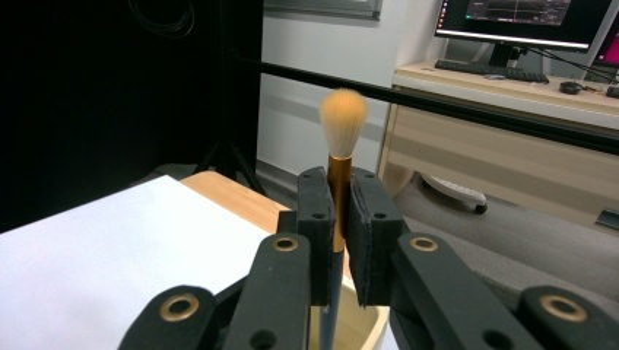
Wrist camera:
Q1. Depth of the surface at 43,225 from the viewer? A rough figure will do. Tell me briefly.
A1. 0.4 metres.

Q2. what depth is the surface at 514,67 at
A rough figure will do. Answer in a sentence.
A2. It's 1.5 metres away.

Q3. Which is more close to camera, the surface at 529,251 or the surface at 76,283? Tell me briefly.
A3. The surface at 76,283.

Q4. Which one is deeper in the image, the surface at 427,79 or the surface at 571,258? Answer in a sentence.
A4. The surface at 571,258 is farther.

